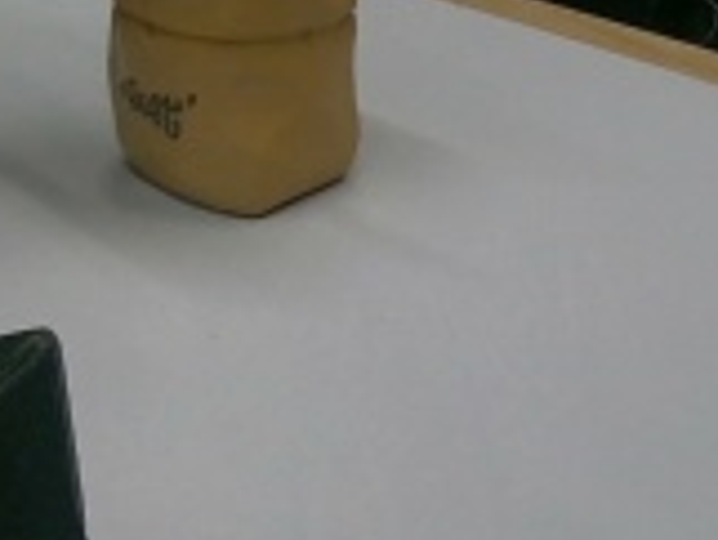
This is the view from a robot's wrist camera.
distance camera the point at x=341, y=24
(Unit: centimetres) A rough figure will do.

Roughly 31 cm.

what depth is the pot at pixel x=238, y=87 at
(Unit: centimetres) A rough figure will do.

I'd say 30 cm.

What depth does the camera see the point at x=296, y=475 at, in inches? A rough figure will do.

The point at x=296, y=475 sits about 9 in away.

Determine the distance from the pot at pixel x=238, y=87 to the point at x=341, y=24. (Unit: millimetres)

Straight line: 38 mm.

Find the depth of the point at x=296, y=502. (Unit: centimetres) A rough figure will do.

The camera is 21 cm from the point at x=296, y=502.

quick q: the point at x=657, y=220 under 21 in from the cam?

Yes

